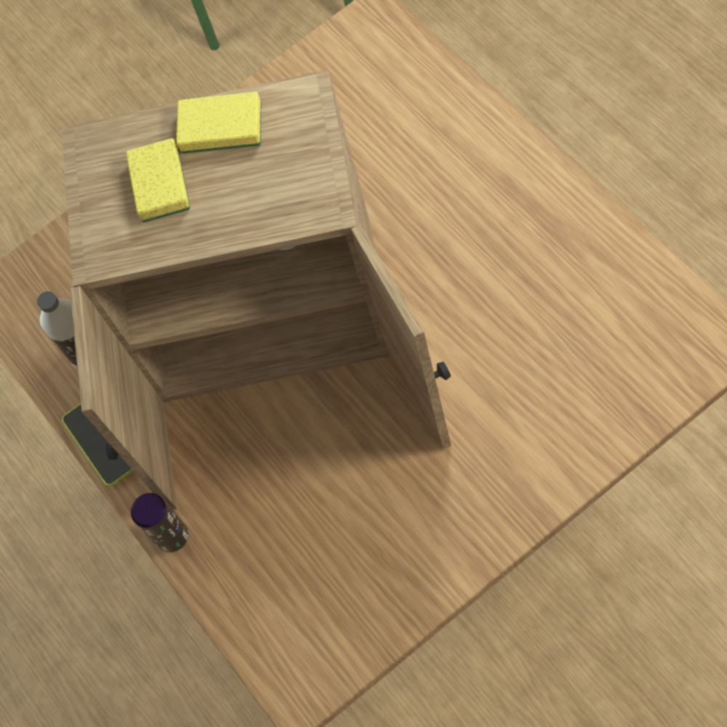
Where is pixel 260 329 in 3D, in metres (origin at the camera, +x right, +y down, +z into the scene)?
(-0.165, -0.054, 2.199)

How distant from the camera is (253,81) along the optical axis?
7.952ft

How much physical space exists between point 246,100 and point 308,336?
0.450m

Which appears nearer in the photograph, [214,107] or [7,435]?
[214,107]

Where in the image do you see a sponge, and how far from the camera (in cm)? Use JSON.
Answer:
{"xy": [158, 180], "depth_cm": 183.8}

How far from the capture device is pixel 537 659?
2867 millimetres

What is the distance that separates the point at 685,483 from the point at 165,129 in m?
1.563

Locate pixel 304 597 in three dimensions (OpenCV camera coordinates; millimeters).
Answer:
(-88, 346, 2026)

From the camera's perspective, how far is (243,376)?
2.169m

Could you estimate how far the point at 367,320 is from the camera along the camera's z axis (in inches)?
85.77

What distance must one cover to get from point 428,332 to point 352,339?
0.399 feet

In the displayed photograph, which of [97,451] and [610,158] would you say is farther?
[610,158]

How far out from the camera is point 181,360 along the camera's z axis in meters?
2.197

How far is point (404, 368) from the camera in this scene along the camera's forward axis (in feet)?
6.651

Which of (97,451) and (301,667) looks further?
(97,451)

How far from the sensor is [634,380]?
2.091 m

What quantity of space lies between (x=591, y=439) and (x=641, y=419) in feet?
0.269

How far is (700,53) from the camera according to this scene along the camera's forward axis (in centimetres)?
341.9
